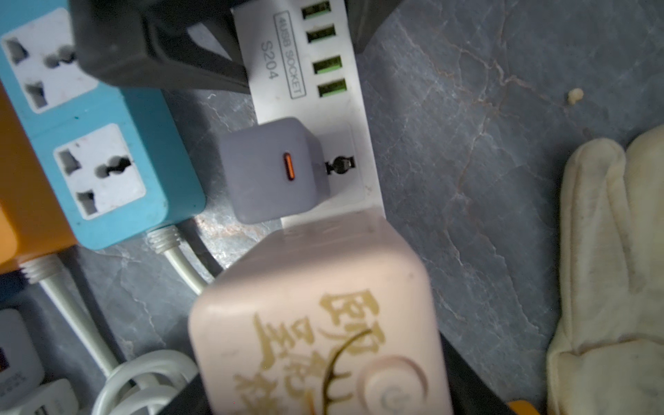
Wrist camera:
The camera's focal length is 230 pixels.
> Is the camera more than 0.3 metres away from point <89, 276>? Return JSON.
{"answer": false}
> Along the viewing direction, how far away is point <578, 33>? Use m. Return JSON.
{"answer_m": 0.128}
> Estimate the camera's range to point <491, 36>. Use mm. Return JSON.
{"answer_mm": 128}
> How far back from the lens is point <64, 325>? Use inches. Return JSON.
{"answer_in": 5.7}
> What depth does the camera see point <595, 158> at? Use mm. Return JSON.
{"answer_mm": 122}
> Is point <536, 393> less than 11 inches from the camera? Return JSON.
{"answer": true}
